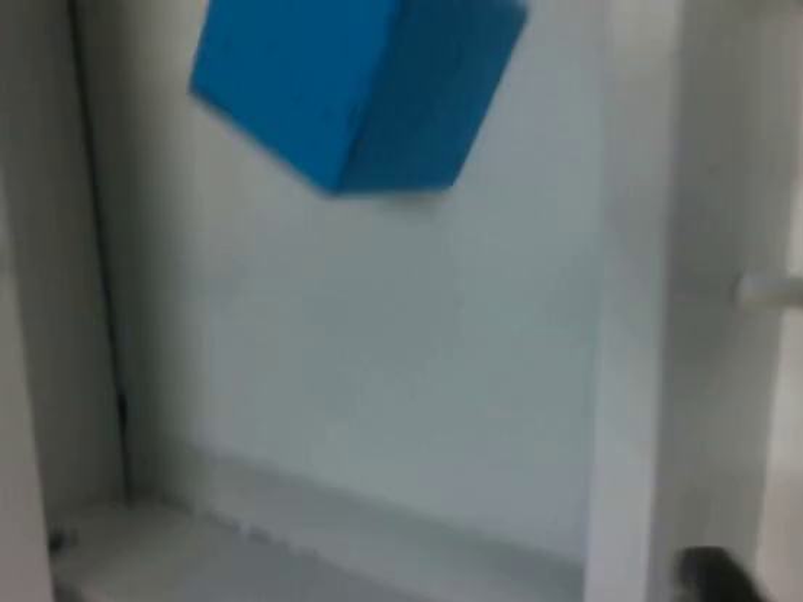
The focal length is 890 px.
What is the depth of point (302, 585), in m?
0.294
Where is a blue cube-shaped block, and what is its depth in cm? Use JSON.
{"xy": [369, 93], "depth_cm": 19.4}
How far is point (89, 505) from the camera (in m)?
0.339
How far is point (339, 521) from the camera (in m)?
0.318
